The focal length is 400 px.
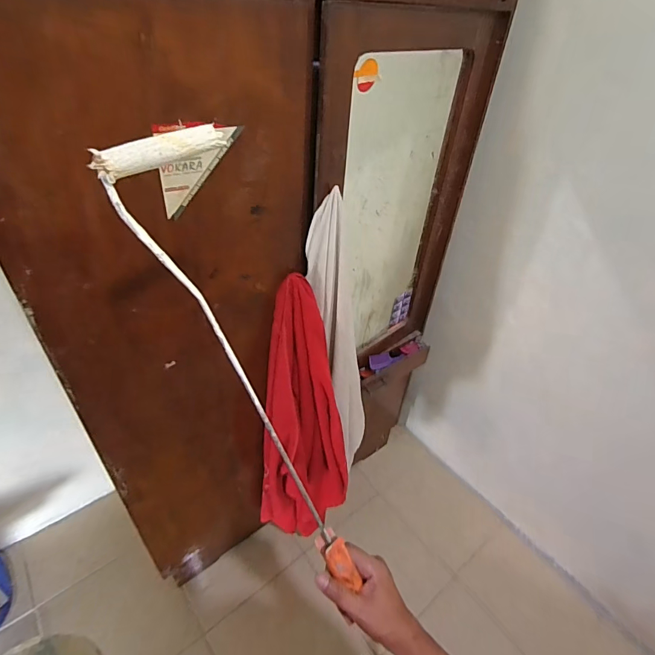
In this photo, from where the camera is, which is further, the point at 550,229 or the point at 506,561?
the point at 506,561

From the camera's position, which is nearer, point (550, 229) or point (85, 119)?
point (85, 119)

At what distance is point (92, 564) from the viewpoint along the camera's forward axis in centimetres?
153.1

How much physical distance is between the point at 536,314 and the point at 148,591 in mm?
1627

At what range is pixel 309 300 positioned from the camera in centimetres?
87.4

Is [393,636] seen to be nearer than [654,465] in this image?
Yes

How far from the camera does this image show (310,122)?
69.1cm

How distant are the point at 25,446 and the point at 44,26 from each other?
141.4 cm

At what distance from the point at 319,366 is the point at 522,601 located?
1.425 meters

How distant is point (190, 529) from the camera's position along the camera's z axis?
1246 millimetres

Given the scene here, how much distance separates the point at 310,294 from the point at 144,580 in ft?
4.285

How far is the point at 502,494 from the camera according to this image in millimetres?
1631

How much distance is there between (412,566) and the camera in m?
1.596

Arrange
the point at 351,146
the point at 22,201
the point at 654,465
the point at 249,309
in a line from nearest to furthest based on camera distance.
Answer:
1. the point at 22,201
2. the point at 351,146
3. the point at 249,309
4. the point at 654,465

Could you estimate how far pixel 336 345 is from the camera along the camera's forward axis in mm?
967

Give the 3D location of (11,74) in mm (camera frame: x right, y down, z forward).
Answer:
(-364, -291, 460)

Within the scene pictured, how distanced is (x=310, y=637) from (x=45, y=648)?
3.014 ft

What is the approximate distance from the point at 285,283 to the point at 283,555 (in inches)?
48.72

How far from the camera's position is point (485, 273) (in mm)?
1291

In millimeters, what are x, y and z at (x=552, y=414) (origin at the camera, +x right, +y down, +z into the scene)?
(778, 301, 1380)

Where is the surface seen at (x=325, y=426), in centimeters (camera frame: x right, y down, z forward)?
(-0.6, 26.4, 106.2)

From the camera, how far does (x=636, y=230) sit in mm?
938

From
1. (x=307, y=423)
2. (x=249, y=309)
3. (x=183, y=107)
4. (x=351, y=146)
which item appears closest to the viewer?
(x=183, y=107)
